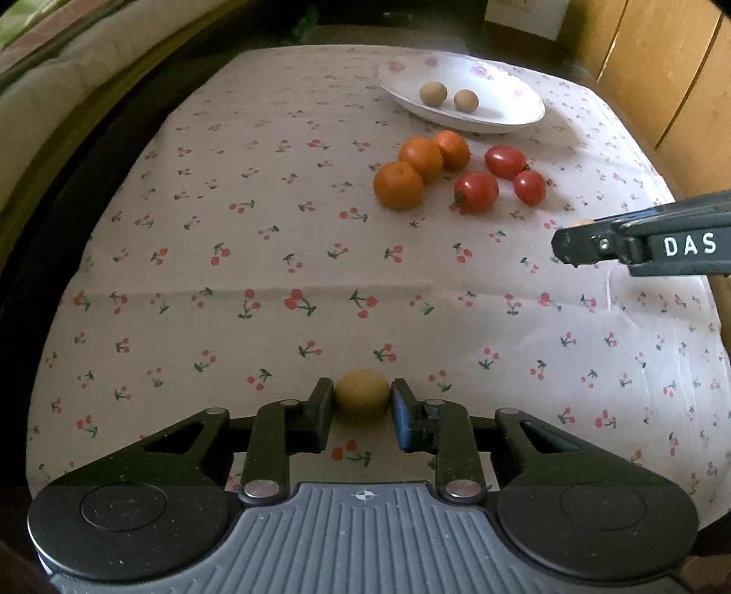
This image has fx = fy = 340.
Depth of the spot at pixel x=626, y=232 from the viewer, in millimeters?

I'd say 100 mm.

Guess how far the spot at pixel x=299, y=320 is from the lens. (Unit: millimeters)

189 mm from the camera.

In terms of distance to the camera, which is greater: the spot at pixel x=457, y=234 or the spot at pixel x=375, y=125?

The spot at pixel x=375, y=125, by depth.

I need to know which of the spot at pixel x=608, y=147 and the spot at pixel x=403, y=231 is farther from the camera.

The spot at pixel x=608, y=147 is the farther one.

